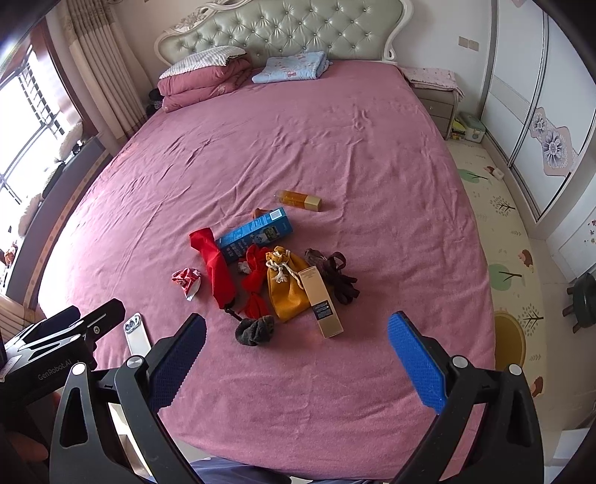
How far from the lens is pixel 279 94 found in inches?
40.52

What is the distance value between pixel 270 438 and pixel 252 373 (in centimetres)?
13.4

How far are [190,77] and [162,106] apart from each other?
371 millimetres

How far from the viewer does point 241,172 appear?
688 mm

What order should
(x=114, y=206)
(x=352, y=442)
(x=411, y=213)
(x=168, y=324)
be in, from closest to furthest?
(x=352, y=442) < (x=168, y=324) < (x=411, y=213) < (x=114, y=206)

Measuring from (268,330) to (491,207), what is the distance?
1512 mm

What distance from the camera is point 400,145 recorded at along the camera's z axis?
2.112 feet

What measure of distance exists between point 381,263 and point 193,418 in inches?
20.15

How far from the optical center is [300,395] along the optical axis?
344 mm

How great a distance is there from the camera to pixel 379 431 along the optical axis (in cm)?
27.7

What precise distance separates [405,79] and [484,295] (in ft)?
5.16

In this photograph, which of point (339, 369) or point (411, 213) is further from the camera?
point (411, 213)

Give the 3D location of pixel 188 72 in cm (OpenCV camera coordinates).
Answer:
(-73.5, -121.6, 107.2)

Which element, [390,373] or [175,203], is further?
[175,203]

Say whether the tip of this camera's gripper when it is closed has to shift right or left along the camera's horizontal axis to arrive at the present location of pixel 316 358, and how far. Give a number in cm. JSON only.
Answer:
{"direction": "right", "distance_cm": 3.4}

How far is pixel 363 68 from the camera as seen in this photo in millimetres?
1137

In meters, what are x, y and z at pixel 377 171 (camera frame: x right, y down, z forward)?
(0.228, -0.225, 0.592)

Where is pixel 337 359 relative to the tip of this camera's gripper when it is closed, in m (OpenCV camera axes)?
(0.071, 0.157, 0.239)

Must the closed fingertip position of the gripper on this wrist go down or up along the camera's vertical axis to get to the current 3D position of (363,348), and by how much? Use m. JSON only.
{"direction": "down", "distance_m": 0.139}

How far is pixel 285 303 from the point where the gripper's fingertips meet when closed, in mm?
306

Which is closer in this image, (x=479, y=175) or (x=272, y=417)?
(x=272, y=417)

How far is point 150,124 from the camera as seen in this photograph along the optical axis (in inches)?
51.14

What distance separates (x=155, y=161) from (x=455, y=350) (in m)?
1.30

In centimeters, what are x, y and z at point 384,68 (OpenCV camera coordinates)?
(60.7, -125.7, 111.7)

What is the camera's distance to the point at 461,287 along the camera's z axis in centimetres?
39.3

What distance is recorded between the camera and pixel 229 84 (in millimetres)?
1207

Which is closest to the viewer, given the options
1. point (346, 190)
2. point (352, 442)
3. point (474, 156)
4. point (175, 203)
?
point (352, 442)
